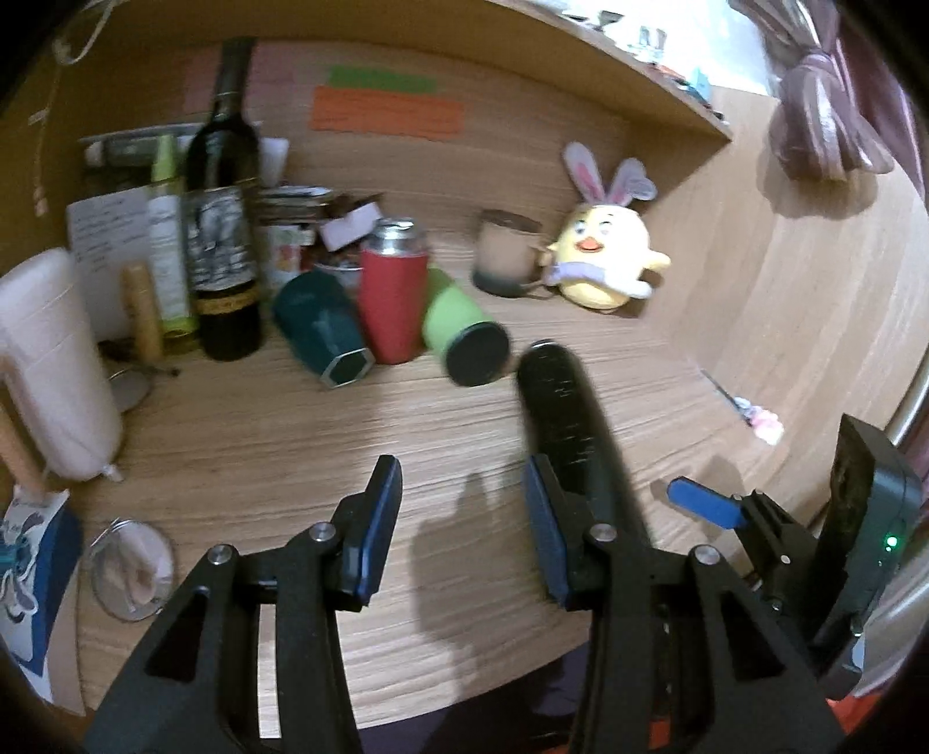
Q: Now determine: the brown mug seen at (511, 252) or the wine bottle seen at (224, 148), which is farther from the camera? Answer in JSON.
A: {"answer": "brown mug"}
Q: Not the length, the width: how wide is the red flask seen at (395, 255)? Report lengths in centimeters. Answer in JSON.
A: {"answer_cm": 5.7}
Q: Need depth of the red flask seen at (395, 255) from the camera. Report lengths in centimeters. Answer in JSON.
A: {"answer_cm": 26.8}
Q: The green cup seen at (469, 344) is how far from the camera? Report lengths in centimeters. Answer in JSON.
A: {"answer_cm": 29.6}
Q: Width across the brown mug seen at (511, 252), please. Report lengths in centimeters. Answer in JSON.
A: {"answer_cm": 9.6}
